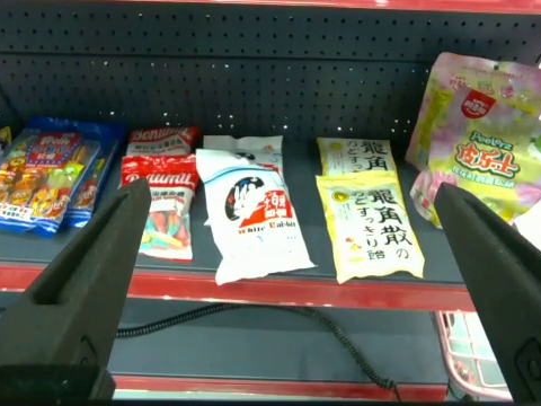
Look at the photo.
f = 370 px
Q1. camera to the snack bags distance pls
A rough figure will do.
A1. 48 centimetres

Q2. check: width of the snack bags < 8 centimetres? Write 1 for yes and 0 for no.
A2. 0

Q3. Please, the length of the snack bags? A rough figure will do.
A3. 16 centimetres

